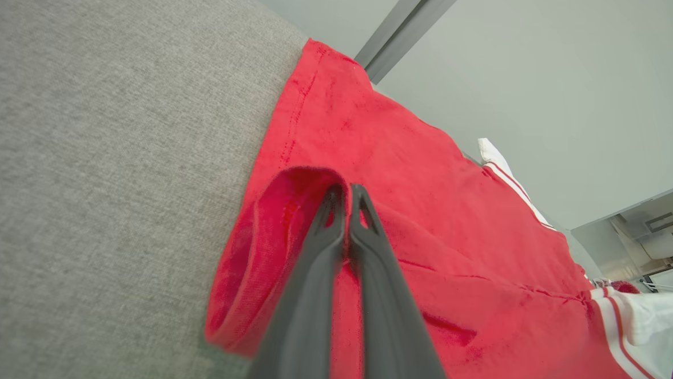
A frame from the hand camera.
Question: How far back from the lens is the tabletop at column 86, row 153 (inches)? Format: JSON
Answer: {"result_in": 4.0}

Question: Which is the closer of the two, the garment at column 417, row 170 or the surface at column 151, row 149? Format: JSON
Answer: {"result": "surface at column 151, row 149"}

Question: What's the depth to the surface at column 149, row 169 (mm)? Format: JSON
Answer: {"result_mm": 112}

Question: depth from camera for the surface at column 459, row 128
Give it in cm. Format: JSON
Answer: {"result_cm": 68.7}

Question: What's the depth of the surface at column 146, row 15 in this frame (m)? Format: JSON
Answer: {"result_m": 0.152}

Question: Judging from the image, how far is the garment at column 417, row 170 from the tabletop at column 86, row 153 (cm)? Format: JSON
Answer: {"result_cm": 21.0}

